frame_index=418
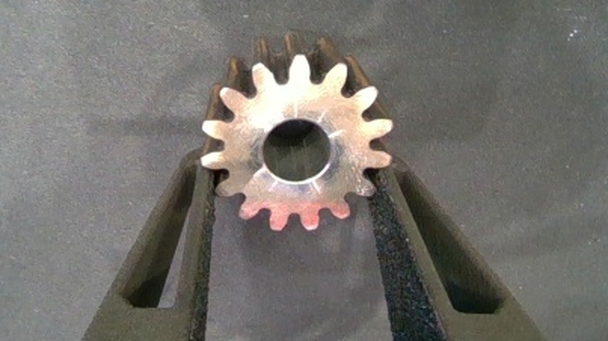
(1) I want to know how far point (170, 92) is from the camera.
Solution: Its depth is about 12.5 cm.
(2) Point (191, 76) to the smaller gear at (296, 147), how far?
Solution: Approximately 3.2 cm.
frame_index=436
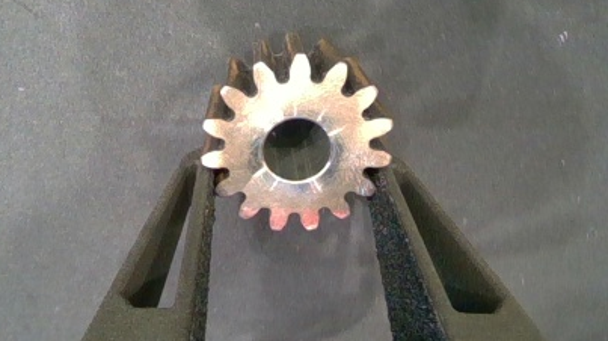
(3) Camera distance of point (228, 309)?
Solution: The camera is 17.4 cm from point (228, 309).
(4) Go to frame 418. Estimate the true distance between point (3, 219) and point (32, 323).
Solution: My estimate is 4.5 cm.
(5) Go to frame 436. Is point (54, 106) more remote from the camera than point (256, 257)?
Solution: no
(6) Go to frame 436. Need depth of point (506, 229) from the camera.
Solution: It's roughly 16.8 cm from the lens.
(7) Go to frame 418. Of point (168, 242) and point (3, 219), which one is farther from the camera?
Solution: point (3, 219)
